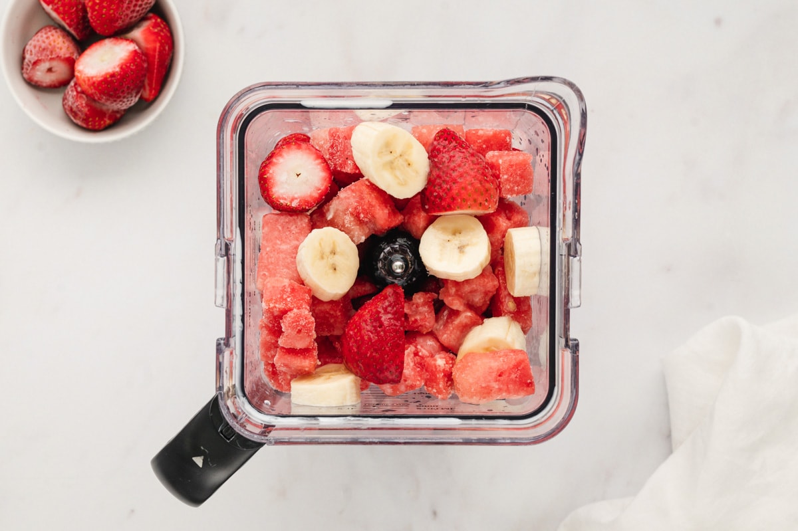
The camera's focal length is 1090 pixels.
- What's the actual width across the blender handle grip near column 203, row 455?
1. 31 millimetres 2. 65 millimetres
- 1.
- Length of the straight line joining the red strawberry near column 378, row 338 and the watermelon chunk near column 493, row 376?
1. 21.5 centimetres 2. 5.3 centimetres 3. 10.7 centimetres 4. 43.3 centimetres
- 2.
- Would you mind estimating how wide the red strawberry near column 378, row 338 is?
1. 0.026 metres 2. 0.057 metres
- 1.
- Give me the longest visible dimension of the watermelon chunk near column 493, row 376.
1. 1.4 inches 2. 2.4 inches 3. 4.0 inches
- 1.
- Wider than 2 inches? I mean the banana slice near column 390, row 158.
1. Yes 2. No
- 2.
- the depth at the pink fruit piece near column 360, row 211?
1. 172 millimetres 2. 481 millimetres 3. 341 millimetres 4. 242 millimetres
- 2.
